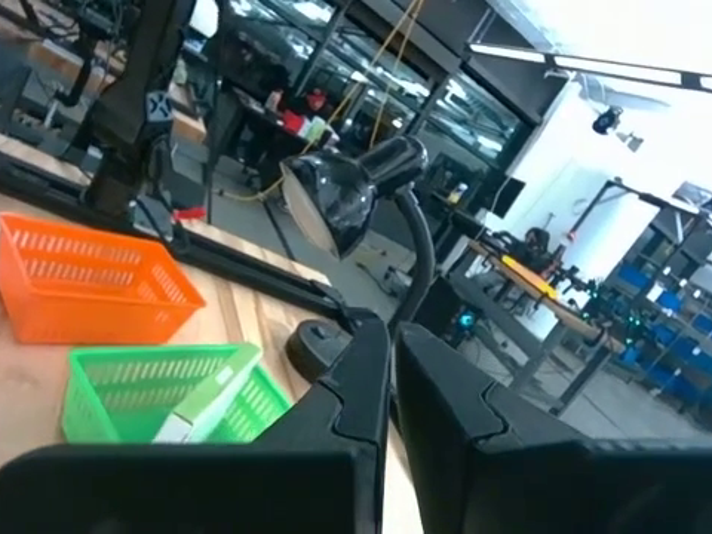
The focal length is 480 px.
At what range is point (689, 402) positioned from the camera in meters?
4.080

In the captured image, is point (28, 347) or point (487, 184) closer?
point (28, 347)

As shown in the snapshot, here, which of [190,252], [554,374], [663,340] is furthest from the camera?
[663,340]

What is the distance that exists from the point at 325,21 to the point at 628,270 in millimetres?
3275

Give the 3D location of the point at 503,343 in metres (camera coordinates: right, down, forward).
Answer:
(1.094, 0.564, 3.569)

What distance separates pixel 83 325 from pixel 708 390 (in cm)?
491.9

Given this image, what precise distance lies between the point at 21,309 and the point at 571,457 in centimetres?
41.8

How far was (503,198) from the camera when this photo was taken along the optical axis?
395.4 cm

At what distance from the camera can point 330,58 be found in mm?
3906

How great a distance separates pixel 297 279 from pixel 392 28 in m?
3.829

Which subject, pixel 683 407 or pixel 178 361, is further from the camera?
pixel 683 407

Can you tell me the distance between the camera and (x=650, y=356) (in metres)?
4.199

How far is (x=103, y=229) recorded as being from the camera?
591 millimetres

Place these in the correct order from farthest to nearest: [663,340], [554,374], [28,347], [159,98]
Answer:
[663,340], [554,374], [159,98], [28,347]

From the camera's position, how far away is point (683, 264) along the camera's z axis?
409.1 centimetres

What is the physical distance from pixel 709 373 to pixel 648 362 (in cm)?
44.6

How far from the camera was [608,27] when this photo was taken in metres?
3.213

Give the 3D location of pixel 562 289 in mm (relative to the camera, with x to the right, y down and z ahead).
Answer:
(1456, 160, 3381)

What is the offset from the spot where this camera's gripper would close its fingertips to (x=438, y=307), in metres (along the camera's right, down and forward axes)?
(0.601, 0.282, 3.474)

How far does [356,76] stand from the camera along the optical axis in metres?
4.026

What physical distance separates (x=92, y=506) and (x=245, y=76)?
4.001 meters

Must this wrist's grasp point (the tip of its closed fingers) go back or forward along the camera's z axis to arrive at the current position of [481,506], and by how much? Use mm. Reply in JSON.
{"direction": "back", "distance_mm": 53}

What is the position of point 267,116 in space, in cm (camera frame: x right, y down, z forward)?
(-64.6, -110.5, 352.1)

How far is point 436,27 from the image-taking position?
408.4 cm

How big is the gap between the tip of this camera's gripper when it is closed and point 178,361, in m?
0.312

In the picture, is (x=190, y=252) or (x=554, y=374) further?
(x=554, y=374)

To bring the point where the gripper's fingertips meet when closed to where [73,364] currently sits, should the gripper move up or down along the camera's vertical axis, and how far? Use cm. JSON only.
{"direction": "down", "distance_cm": 4.3}
